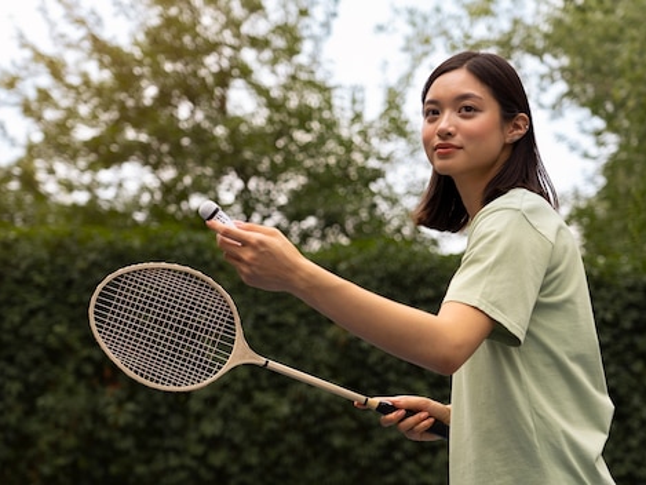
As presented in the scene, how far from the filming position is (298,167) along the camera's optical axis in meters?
11.9

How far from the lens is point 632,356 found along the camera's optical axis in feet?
23.7

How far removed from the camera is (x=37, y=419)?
680 centimetres

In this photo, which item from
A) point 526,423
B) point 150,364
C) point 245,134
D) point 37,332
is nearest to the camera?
point 526,423

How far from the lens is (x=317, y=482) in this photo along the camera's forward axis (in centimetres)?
691

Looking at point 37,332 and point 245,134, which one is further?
point 245,134

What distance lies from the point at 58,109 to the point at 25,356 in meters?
6.02

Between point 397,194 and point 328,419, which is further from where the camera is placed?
point 397,194

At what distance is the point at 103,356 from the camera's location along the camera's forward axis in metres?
6.80

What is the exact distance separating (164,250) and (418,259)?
1.71m

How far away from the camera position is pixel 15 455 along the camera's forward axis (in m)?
6.85

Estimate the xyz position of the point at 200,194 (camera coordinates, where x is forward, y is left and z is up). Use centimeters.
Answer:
(1154, 136, 53)

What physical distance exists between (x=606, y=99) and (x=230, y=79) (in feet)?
15.2

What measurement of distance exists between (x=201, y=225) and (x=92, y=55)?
8.43 feet

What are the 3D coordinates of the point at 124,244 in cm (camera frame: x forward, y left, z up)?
(691, 132, -1)

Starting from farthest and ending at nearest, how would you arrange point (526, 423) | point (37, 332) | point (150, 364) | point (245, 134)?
1. point (245, 134)
2. point (37, 332)
3. point (150, 364)
4. point (526, 423)

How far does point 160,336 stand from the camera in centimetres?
291

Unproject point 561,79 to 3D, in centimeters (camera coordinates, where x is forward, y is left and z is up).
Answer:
(1358, -312, 214)

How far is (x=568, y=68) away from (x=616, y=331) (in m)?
6.78

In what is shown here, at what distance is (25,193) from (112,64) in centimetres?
197

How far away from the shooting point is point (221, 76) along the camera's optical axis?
12.1 metres

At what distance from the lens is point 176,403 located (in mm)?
6864

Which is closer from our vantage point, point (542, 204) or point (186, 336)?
point (542, 204)
